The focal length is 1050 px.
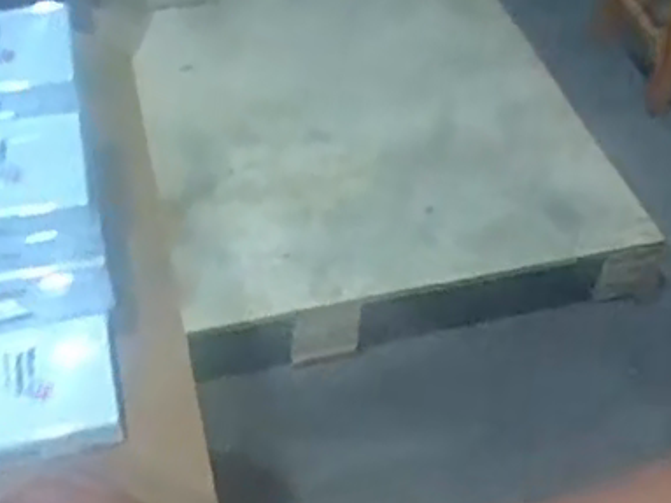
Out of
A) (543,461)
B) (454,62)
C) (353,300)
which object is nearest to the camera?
(353,300)

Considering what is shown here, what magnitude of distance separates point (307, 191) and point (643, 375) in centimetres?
60.8

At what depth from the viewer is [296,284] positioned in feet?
5.02

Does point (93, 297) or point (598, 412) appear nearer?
point (93, 297)

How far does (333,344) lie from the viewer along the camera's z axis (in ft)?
5.15

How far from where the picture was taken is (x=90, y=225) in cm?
60.8

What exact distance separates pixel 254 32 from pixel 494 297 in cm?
76.0

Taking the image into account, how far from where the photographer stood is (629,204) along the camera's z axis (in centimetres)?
170.6

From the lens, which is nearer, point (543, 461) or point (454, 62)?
point (543, 461)

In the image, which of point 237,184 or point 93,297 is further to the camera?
point 237,184

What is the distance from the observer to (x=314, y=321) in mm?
1533

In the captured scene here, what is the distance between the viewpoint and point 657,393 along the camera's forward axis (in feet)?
5.36

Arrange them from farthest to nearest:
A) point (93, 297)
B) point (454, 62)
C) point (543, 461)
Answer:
point (454, 62) > point (543, 461) > point (93, 297)

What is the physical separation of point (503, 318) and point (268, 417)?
0.39 m

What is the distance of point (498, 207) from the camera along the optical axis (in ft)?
5.45

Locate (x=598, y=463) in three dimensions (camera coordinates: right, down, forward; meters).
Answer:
(0.421, 0.339, 1.672)

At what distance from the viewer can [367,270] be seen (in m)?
1.56

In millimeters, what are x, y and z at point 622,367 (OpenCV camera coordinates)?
(452, 182, 1634)

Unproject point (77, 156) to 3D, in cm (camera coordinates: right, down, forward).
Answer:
(-15.2, -5.6, 62.3)

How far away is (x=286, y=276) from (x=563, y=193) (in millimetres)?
496

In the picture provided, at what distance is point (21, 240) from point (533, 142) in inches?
51.15

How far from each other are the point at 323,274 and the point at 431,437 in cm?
32.9

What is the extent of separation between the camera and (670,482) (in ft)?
1.47
